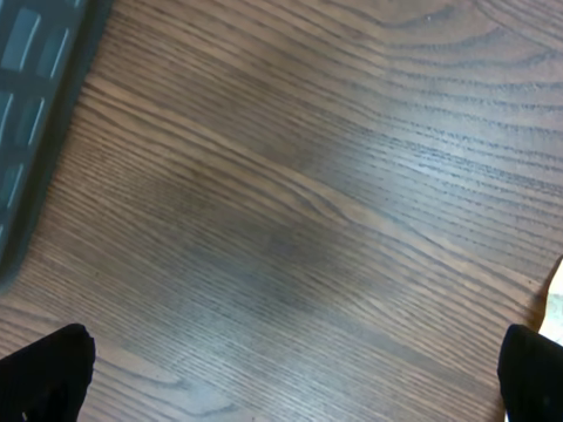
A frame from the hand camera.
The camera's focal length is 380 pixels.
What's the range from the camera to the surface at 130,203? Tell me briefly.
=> That's 247mm.
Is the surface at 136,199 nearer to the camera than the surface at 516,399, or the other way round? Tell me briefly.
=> That would be the surface at 516,399.
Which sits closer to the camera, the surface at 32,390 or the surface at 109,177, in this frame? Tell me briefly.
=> The surface at 32,390 is closer.
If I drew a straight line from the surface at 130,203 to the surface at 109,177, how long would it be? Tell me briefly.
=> 21mm or so.
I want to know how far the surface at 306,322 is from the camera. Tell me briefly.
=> I'd say 246mm.
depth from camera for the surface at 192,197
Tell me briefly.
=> I'd say 242mm.
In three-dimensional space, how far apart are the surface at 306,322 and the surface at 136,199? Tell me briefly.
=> Looks like 135mm.
